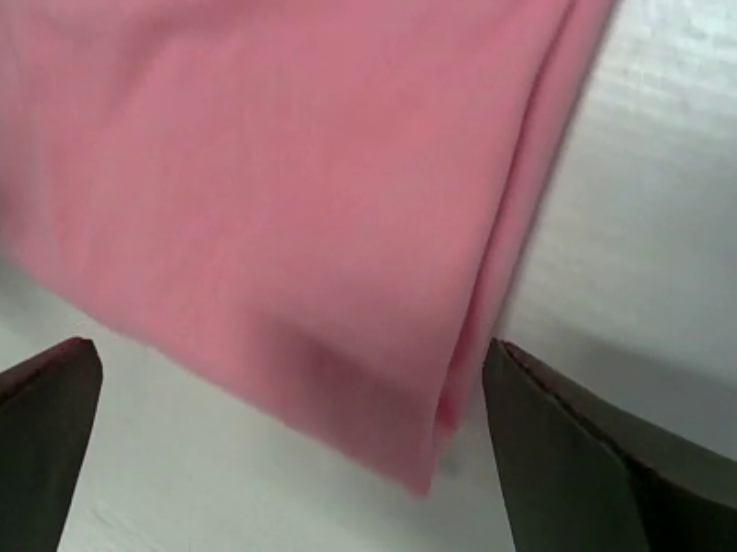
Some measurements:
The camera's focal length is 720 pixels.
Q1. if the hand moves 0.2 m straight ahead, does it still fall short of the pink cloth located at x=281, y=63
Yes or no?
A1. no

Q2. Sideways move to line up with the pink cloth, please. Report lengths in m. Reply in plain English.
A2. Should be 0.006 m to the left.

